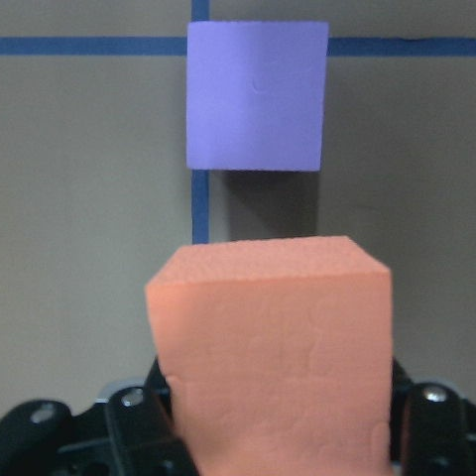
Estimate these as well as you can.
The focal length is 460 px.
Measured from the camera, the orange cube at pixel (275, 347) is twelve centimetres away.
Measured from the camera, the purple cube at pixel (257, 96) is twenty centimetres away.
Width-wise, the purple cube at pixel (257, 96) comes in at six centimetres.
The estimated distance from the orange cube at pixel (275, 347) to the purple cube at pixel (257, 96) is thirteen centimetres.
